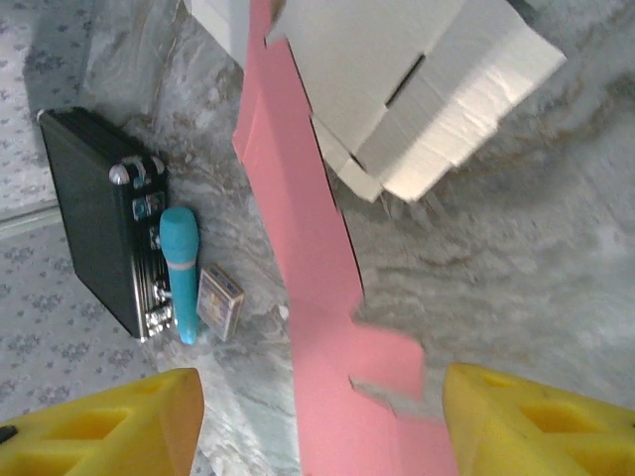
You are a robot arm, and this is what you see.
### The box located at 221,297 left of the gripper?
Yes.

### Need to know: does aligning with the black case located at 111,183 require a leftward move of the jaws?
Yes.

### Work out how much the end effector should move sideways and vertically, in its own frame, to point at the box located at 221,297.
Left by 11.6 cm / down by 19.0 cm.

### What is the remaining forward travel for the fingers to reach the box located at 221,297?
Around 32.1 cm.

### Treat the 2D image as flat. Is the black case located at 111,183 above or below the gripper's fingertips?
Above.

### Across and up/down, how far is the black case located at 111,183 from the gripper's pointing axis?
Left by 23.3 cm / down by 5.7 cm.

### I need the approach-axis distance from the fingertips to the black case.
Around 34.9 cm.

